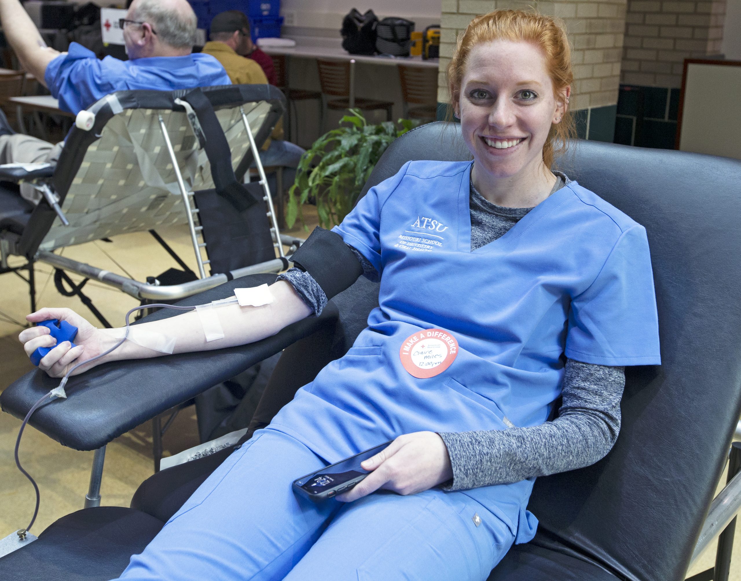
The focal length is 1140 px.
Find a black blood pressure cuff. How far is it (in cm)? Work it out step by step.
Pixel: (328, 261)
Edges: (306, 240), (352, 284)
Size in the image = sqrt((352 - 306)**2 + (284 - 240)**2) = 64 px
Actual size ~ 9.5 cm
Distance from the camera = focal length * actual size / size in the image = 1140 * 9.5 / 64 = 169.2 cm
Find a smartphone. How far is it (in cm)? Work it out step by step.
Pixel: (335, 476)
Edges: (302, 493), (393, 441)
Size in the image = sqrt((393 - 302)**2 + (493 - 441)**2) = 105 px
Actual size ~ 13.0 cm
Distance from the camera = focal length * actual size / size in the image = 1140 * 13.0 / 105 = 141.1 cm
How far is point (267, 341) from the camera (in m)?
1.677
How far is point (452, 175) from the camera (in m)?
1.696
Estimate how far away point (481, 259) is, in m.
1.566
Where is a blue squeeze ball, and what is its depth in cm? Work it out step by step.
Pixel: (57, 334)
Edges: (31, 362), (68, 323)
Size in the image = sqrt((68 - 31)**2 + (362 - 323)**2) = 54 px
Actual size ~ 7.4 cm
Distance from the camera = focal length * actual size / size in the image = 1140 * 7.4 / 54 = 156.2 cm
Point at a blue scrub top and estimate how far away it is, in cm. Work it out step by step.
Pixel: (484, 312)
Edges: (273, 428), (644, 229)
Size in the image = sqrt((644 - 273)**2 + (428 - 229)**2) = 421 px
Actual size ~ 56.6 cm
Distance from the camera = focal length * actual size / size in the image = 1140 * 56.6 / 421 = 153.3 cm
